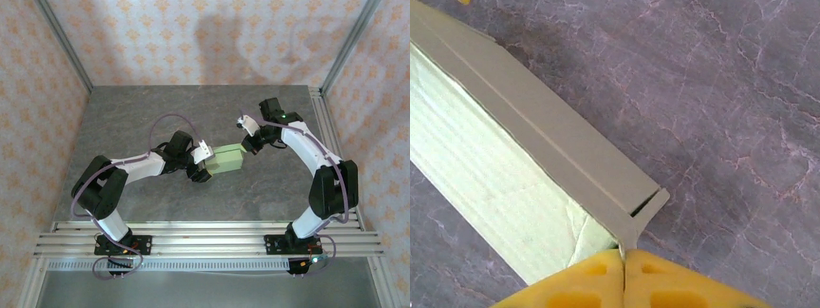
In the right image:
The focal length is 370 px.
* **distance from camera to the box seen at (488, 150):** 12.6 cm.
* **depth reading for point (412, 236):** 25.5 cm.
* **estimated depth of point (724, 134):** 21.7 cm.
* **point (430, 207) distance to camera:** 25.3 cm.
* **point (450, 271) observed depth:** 24.9 cm.
